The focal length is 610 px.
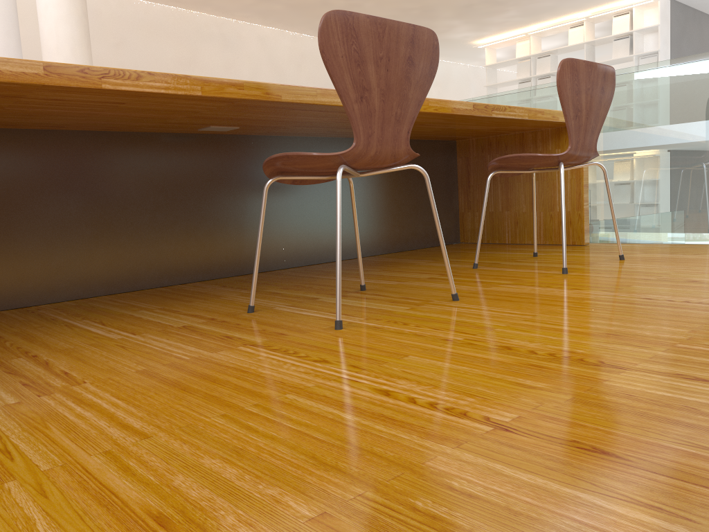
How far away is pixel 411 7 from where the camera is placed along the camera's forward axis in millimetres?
8479

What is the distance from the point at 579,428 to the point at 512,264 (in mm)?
1622

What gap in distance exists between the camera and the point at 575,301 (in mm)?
1514

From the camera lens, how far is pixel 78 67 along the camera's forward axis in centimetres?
133

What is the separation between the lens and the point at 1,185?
188cm

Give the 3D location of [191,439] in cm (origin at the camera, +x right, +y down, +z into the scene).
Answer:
(-20, 22, 76)

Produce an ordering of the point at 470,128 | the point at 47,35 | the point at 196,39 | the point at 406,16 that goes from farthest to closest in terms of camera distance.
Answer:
1. the point at 406,16
2. the point at 196,39
3. the point at 47,35
4. the point at 470,128

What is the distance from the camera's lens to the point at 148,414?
0.87m

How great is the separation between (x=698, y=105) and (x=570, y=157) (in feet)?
2.99

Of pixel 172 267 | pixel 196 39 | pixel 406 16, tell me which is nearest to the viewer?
pixel 172 267

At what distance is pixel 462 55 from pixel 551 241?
9.20 meters

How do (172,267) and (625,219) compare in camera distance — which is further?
(625,219)

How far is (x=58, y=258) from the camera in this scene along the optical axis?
2004 mm

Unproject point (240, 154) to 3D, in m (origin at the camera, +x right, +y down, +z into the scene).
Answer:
(-0.45, -0.44, 2.44)

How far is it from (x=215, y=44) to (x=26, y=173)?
7145 millimetres

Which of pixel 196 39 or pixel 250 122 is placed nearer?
pixel 250 122

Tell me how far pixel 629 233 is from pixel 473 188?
2.69ft

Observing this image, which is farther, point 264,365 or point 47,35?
point 47,35

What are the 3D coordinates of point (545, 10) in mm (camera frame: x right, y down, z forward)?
(2719, -3624, 8721)

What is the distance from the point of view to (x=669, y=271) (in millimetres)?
1909

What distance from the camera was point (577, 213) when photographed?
2.86 m

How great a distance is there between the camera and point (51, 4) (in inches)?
217

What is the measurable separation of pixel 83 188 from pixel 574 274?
163 cm
